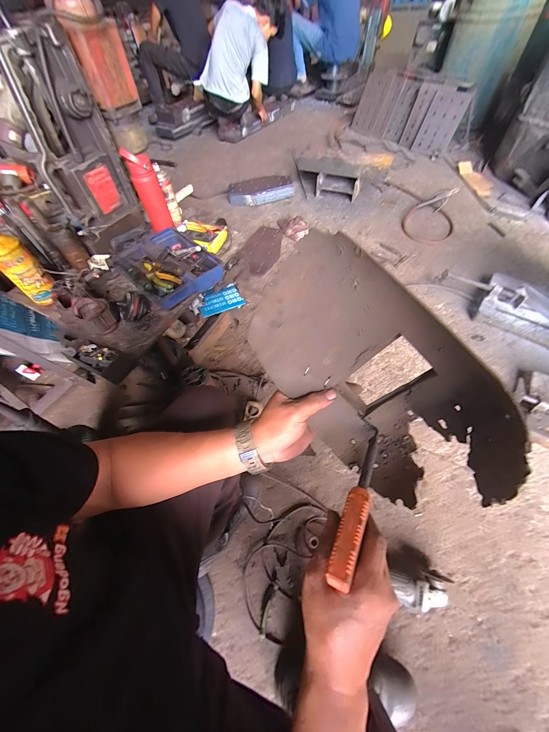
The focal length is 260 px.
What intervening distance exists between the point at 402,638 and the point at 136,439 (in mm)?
766

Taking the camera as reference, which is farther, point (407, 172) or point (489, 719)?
point (407, 172)

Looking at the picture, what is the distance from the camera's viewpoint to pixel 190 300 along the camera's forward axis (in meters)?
0.811

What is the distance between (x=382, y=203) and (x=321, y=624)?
201.7 centimetres

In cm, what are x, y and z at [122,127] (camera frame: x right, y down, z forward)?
(-46.6, -73.1, 80.7)

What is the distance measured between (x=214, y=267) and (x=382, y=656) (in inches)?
41.43

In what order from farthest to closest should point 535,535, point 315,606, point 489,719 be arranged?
1. point 535,535
2. point 489,719
3. point 315,606

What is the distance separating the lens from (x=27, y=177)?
95.7 cm

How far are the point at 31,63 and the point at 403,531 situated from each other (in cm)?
149.3

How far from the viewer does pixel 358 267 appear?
0.261 meters

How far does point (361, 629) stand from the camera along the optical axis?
0.228 metres

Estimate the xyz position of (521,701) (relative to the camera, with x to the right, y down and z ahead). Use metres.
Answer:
(0.520, 0.705, 0.554)

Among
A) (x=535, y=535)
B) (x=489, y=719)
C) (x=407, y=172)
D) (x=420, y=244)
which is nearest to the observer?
(x=489, y=719)

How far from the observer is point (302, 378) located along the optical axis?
1.169ft

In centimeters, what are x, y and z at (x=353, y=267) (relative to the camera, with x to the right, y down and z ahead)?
(8.0, -10.0, 26.8)

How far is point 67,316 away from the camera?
0.751 meters

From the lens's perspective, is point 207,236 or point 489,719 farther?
point 207,236

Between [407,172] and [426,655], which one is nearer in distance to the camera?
[426,655]

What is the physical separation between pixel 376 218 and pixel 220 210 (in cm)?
95.8

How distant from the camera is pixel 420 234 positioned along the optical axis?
4.838 ft

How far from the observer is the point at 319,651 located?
0.761 feet

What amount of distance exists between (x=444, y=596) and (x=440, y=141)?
2.808 meters

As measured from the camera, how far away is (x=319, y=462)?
32.89 inches
